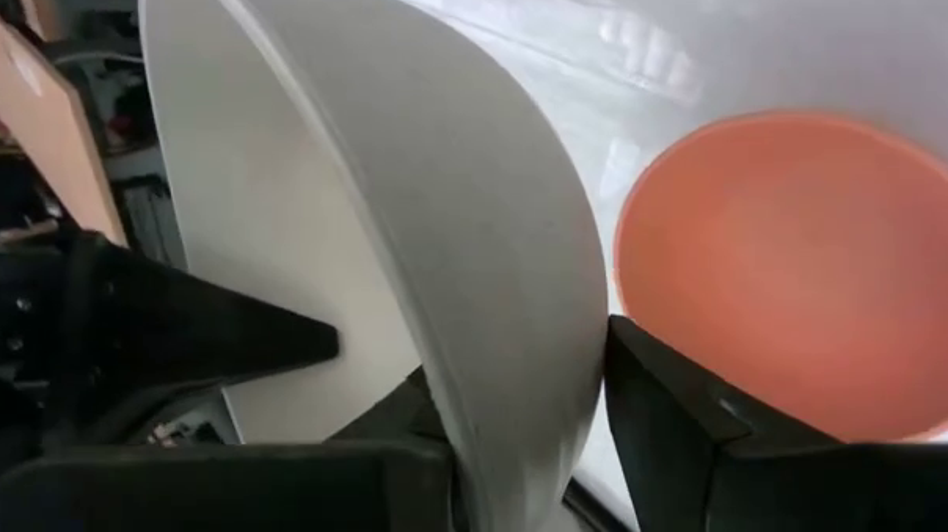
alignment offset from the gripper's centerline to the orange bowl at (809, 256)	Right by 15.4 centimetres, down by 3.9 centimetres
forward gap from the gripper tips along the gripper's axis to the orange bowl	15.9 centimetres
